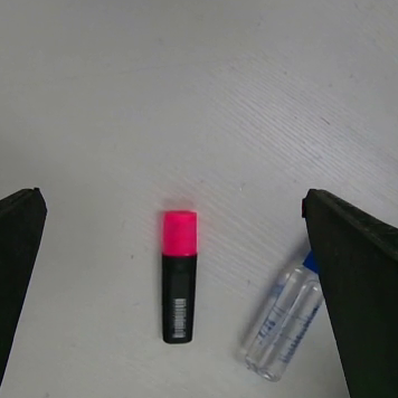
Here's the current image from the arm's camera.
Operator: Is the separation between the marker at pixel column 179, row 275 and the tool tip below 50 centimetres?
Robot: yes
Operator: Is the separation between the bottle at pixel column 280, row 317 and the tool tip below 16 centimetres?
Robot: no
